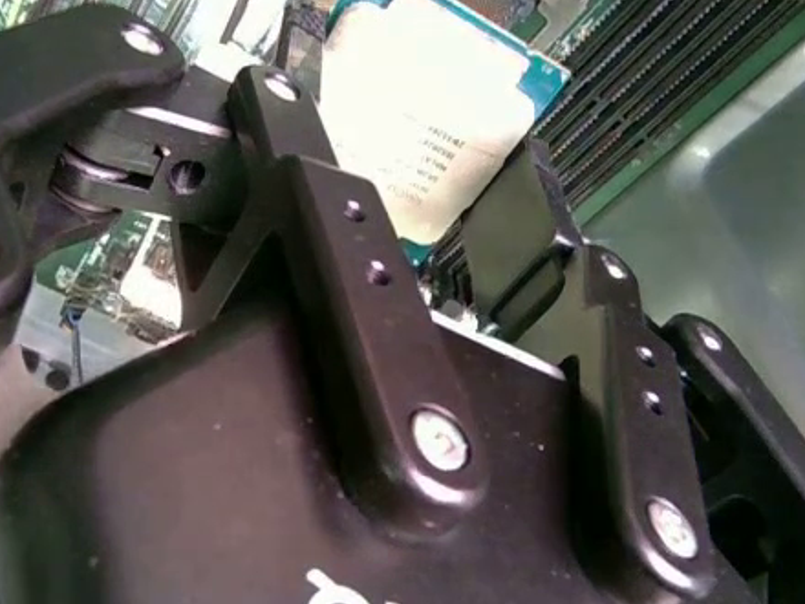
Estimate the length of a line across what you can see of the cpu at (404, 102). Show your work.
Real span ≈ 3.9 cm
Opposite edges: (324, 51), (499, 164)
Apparent span = sqrt((499 - 324)^2 + (164 - 51)^2) = 208 px
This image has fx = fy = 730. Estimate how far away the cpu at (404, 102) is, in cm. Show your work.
Depth = focal length * real span / apparent span = 730 * 3.9 / 208 = 13.7 cm
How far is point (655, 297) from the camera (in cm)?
19.9
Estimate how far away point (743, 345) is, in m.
0.170
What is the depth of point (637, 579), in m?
0.065
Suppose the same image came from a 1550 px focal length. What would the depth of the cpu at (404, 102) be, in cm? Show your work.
Depth = focal length * real span / apparent span = 1550 * 3.9 / 208 = 29.1 cm
